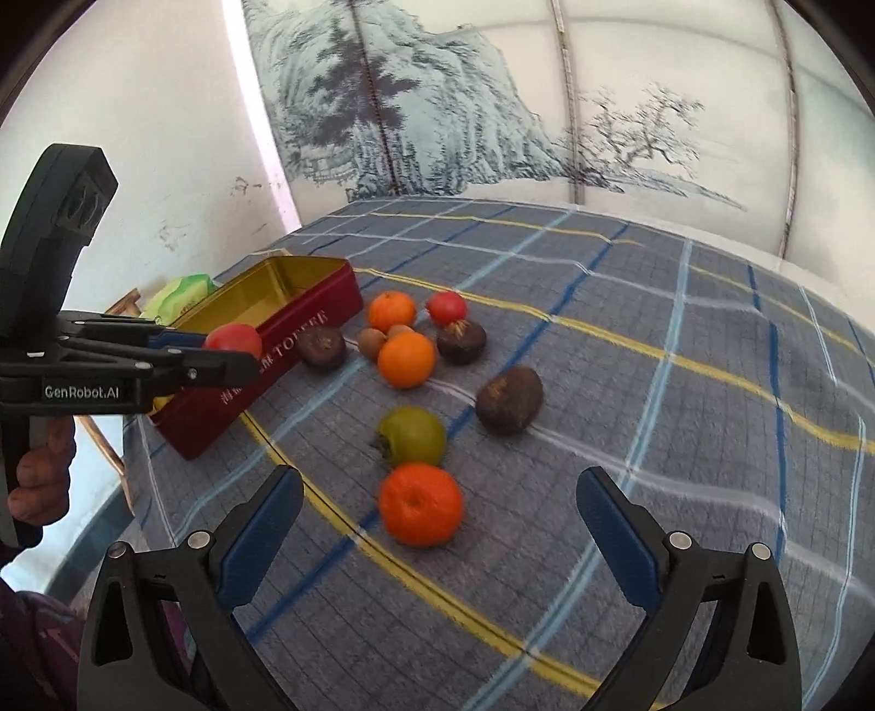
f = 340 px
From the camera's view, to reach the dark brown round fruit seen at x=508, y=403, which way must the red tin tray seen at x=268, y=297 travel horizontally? right
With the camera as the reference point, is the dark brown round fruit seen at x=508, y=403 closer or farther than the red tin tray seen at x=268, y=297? closer
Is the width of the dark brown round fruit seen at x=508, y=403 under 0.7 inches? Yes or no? No
